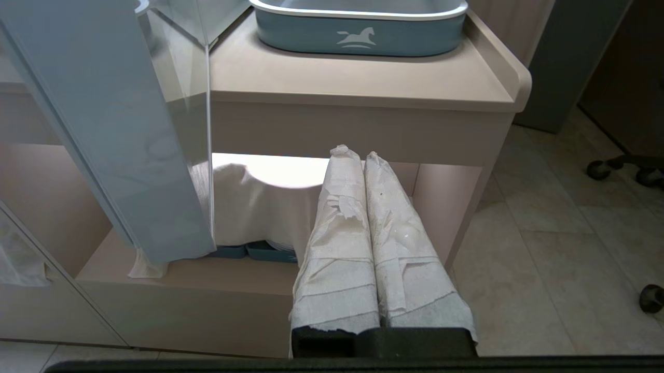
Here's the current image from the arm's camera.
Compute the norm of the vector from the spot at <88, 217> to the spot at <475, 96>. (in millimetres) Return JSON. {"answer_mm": 884}
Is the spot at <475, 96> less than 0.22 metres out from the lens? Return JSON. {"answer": false}
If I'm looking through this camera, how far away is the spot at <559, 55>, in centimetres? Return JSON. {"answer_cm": 169.1}
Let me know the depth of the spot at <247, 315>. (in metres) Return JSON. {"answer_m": 0.834}
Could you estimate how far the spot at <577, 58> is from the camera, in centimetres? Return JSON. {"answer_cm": 167.4}
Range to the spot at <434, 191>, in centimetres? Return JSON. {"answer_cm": 74.0}
